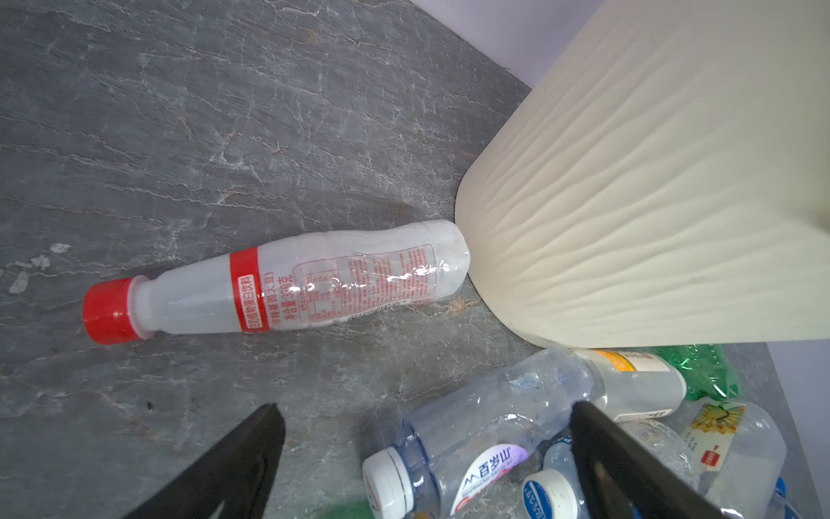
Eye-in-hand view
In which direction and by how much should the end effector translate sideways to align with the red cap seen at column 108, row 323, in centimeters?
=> left: 14.7 centimeters
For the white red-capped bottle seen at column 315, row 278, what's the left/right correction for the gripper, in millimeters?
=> left: 57 millimeters
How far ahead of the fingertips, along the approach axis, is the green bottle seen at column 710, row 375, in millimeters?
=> about 169 millimeters
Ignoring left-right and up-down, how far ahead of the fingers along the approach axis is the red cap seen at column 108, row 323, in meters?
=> about 0.051 meters
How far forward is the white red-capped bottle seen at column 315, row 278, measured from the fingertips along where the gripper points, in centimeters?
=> about 8.0 centimeters
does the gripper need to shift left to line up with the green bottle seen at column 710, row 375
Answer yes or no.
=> no
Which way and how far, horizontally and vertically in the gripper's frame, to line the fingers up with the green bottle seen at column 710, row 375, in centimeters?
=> right: 32.7 centimeters; down: 17.1 centimeters
